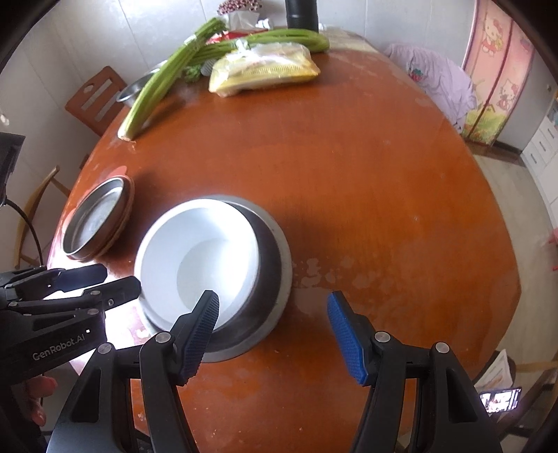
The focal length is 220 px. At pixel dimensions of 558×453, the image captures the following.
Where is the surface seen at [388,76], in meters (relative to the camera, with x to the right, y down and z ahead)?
(0.275, -0.395, 0.357)

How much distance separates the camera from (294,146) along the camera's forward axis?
269 millimetres

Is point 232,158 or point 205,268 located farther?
point 232,158

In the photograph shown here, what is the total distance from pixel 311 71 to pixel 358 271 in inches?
14.12

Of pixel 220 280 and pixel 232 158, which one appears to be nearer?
pixel 220 280

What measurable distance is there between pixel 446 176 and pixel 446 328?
0.677 feet

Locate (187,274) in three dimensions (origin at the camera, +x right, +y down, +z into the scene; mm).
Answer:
(-87, 35, 198)

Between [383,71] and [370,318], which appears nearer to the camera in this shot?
[370,318]

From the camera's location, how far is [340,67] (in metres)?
0.380

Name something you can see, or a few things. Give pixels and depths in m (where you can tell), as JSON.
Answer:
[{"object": "white bowl", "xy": [198, 258], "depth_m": 0.203}, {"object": "steel bowl", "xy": [275, 264], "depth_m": 0.157}, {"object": "black flask", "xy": [301, 13]}]

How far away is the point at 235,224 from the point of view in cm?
16.1

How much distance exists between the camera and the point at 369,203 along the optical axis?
22.3 centimetres

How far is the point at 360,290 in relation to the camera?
18.6cm

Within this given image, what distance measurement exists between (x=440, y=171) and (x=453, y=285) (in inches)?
6.50

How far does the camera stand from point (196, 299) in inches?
7.34

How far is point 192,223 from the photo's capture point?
0.597 feet

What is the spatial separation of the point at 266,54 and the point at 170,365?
0.491m

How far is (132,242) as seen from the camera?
0.239 meters
